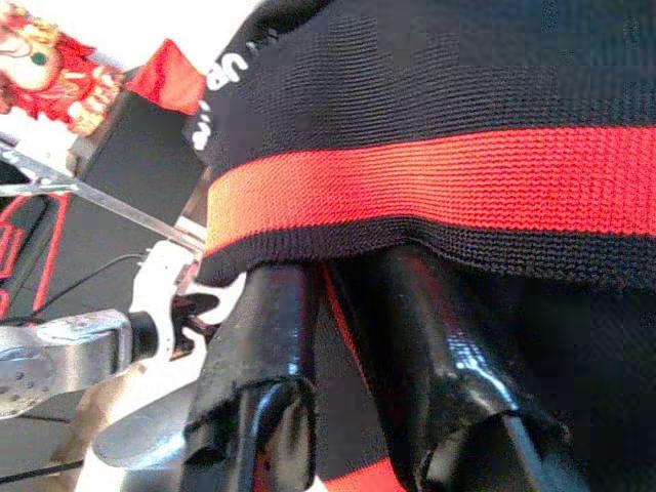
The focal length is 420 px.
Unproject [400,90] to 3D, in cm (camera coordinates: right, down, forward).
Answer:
(1.4, -3.0, 8.1)

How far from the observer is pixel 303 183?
8.2 cm

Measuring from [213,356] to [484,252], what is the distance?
1.84 inches

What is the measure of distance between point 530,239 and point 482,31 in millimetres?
37

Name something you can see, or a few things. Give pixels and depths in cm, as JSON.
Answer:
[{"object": "striped hem", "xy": [431, 174], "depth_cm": 7.6}]

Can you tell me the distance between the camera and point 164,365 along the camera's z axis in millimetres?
442

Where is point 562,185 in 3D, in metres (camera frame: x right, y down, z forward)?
(0.036, -0.009, 0.063)

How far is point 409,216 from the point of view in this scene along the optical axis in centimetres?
8.0

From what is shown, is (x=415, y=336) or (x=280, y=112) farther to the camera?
(x=280, y=112)

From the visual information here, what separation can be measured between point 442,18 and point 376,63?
1.5cm

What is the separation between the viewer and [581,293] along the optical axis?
0.240 feet

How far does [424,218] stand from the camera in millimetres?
78

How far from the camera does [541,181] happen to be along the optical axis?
0.064 meters

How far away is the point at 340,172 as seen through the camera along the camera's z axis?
3.28 inches

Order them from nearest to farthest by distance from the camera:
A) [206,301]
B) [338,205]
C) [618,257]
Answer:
[618,257]
[338,205]
[206,301]

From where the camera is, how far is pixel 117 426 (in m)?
0.383

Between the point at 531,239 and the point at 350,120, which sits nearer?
the point at 531,239

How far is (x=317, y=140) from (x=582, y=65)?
1.86 inches
